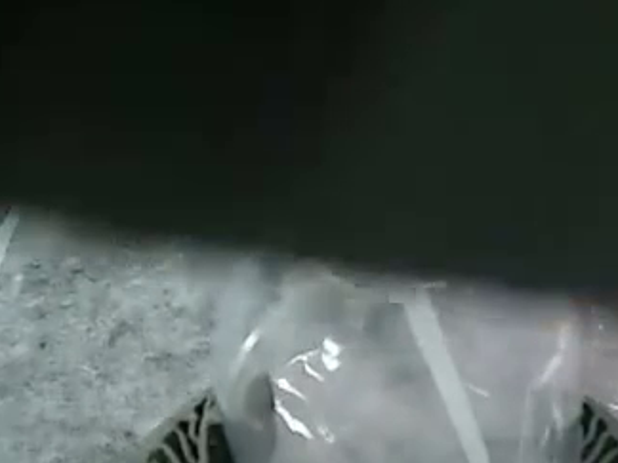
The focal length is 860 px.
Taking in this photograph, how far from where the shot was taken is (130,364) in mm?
219

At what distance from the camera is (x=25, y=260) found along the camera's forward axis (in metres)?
0.23

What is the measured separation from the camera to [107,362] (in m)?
0.22

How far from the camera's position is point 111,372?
218 millimetres

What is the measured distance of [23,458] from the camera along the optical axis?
0.20 m
